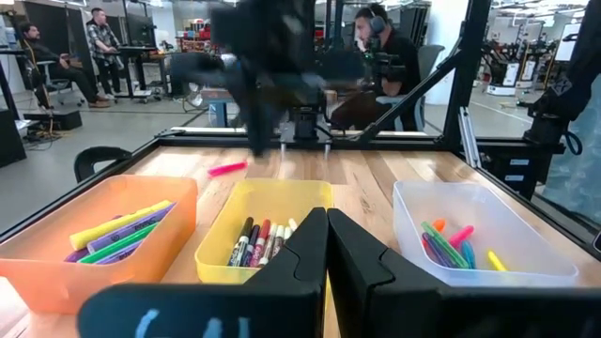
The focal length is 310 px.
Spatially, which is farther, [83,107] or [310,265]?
[83,107]

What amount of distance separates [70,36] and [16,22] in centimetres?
50.5

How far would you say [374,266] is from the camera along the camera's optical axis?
66mm

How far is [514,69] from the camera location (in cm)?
409.5

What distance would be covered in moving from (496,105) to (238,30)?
446.5cm

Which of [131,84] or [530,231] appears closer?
[530,231]

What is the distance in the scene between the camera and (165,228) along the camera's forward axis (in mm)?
334

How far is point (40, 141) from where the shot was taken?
322.3 cm

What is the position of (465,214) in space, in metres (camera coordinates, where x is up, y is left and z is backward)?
(-0.059, -0.229, -0.426)

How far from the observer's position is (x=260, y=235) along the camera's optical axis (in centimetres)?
39.1

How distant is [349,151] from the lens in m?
0.740

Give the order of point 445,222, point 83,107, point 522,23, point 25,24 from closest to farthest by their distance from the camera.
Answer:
point 445,222 → point 25,24 → point 522,23 → point 83,107

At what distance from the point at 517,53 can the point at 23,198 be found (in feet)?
18.091

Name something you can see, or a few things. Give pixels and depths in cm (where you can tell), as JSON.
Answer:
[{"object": "orange bin", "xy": [56, 257]}, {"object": "yellow bin", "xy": [218, 246], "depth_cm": 33.1}, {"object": "clear bin", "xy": [526, 246]}]

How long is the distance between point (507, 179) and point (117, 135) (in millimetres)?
3656

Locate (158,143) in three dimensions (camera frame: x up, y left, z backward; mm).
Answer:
(75, 366, -768)

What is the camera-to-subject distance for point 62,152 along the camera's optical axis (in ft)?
9.542

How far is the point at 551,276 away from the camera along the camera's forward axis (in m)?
0.248
